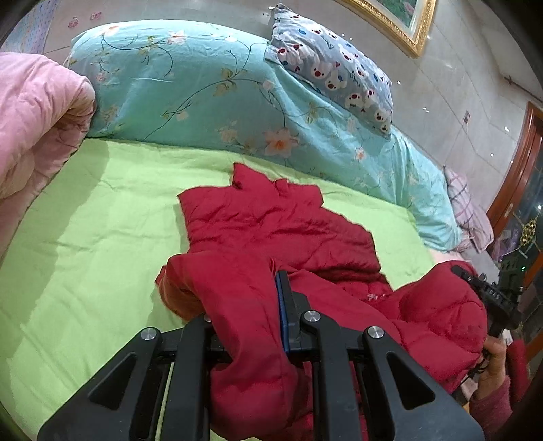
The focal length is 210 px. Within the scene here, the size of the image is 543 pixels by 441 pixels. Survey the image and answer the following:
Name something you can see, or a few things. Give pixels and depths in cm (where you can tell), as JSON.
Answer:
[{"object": "green bed sheet", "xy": [85, 220], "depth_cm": 30.0}, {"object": "red padded jacket", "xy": [272, 216], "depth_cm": 38.3}, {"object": "bear-print pillow", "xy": [333, 71], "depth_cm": 48.1}, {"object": "plaid pillow", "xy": [465, 206]}, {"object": "teal floral duvet", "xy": [204, 88], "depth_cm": 43.2}, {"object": "rolled pink quilt", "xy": [37, 118]}]

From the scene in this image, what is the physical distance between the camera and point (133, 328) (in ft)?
0.722

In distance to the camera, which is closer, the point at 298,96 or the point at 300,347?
the point at 300,347

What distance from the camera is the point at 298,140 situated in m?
0.576

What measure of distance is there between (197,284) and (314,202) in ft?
1.611

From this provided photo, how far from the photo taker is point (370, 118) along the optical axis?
63.1cm

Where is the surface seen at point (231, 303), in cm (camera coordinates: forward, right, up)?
(8.3, -1.3, -3.4)

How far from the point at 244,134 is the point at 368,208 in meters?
0.539

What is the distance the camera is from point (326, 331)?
0.071 meters

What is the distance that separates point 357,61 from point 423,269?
0.756 metres

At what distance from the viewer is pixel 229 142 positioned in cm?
55.5

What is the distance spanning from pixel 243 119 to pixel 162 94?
0.231m

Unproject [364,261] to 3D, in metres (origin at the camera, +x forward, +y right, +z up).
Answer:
(0.396, 0.217, -0.083)

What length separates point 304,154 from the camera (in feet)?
2.028

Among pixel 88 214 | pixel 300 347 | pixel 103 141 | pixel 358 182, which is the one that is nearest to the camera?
pixel 300 347

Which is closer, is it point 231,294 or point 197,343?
point 197,343

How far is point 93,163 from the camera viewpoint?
1.271 ft

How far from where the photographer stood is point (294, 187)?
552mm
